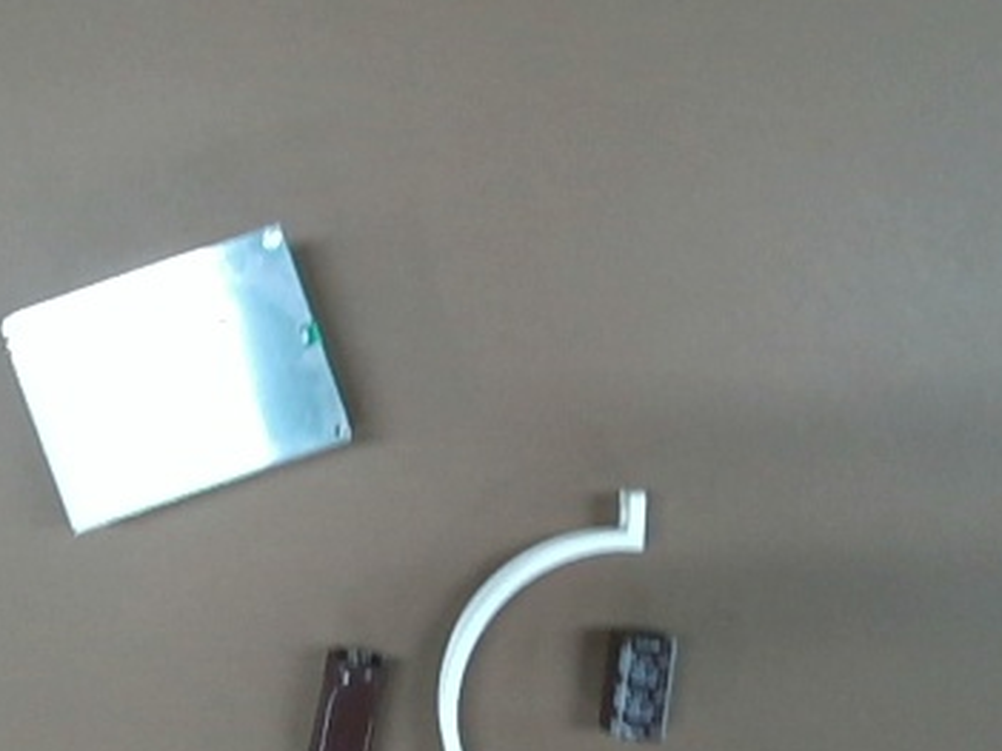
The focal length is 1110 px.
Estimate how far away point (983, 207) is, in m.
0.517
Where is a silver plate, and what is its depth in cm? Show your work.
Pixel: (172, 375)
Edges: (34, 426), (321, 329)
Apparent size = sqrt((321 - 34)**2 + (426 - 329)**2) = 303 px
Real size ~ 13.2 cm
Distance = focal length * real size / apparent size = 1110 * 13.2 / 303 = 48.4 cm
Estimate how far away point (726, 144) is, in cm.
51.7
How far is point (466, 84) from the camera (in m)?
0.517
